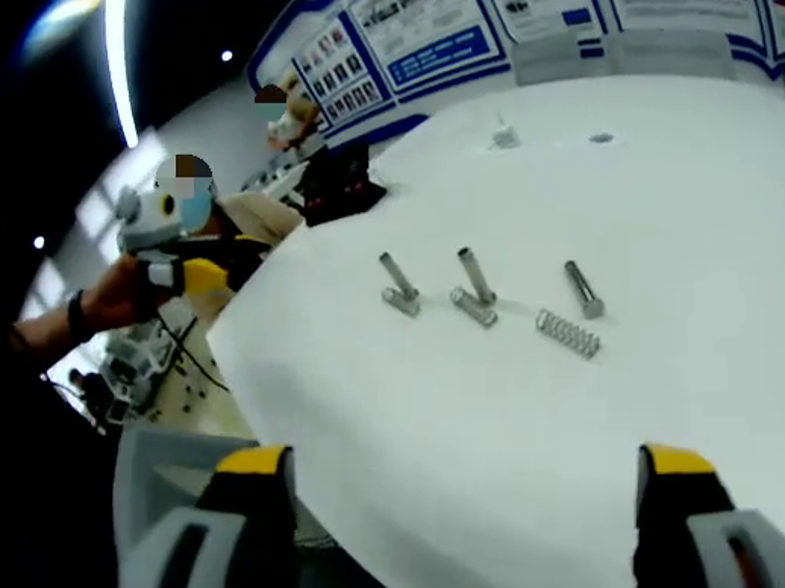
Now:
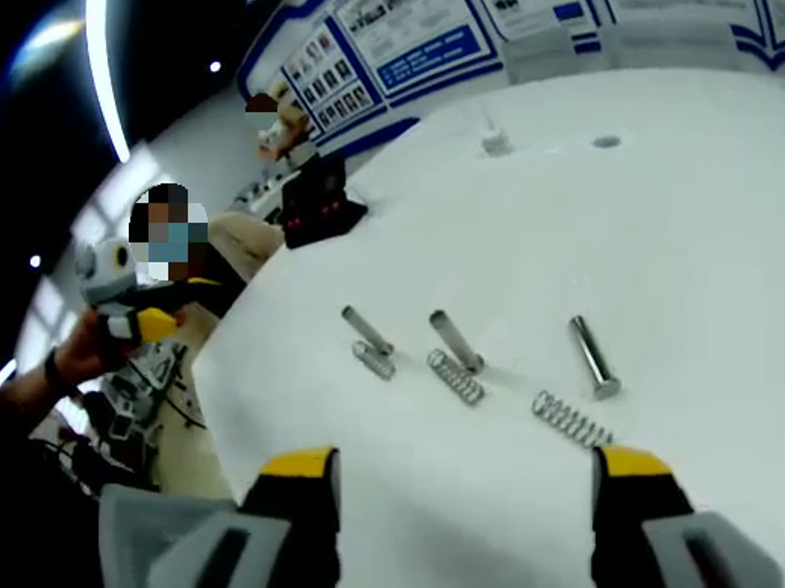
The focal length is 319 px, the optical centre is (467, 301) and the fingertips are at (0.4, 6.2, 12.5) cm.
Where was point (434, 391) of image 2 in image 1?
[454, 321]
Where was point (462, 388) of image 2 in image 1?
[480, 315]
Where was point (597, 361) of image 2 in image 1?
[588, 289]
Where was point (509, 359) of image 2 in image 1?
[517, 296]
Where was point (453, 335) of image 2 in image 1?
[475, 270]
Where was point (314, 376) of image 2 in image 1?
[342, 326]
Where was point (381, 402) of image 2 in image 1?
[407, 336]
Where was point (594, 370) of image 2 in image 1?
[584, 296]
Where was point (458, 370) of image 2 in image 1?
[476, 302]
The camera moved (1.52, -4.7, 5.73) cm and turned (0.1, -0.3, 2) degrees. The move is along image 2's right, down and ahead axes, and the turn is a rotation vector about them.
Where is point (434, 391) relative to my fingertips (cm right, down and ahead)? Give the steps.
Match in image 1: (454, 321)
Lens distortion: small
With the camera's turn undone = (454, 321) rotated by (-0.1, 0.3, -2) degrees = (456, 322)
Disparity in y = 322 - 391 = -69 px
Pixels from centre = 322 - 301 = 21 px
Depth = (focal length * move down - pixels from centre * move ahead) / disparity = (319 * (-4.7) - 21 * 5.73) / (-69) = (-1499.3 - 120.33) / (-69) = -1619.63 / (-69) = 23.5 cm
Right of the camera ~ -2.5 cm
Down from the camera ~ 6.9 cm
From the fingertips = (right, down, depth) - fingertips = (-2.5, 6.9, 23.5) - (0.4, 6.2, 12.5) = (-2.9, 0.7, 11.0) cm
Between the fingers? no
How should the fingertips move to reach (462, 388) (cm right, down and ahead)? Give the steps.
Match in image 1: (480, 315)
Lens distortion: small
With the camera's turn undone = (480, 315) rotated by (-0.1, 0.3, -2) degrees = (482, 315)
Disparity in y = 315 - 388 = -73 px
Pixels from centre = 315 - 301 = 14 px
Depth = (focal length * move down - pixels from centre * move ahead) / disparity = (319 * (-4.7) - 14 * 5.73) / (-73) = (-1499.3 - 80.22) / (-73) = -1579.52 / (-73) = 21.6 cm
Right of the camera ~ -0.3 cm
Down from the camera ~ 6.1 cm
From the fingertips = (right, down, depth) - fingertips = (-0.3, 6.1, 21.6) - (0.4, 6.2, 12.5) = (-0.7, -0.1, 9.1) cm
Between the fingers? no
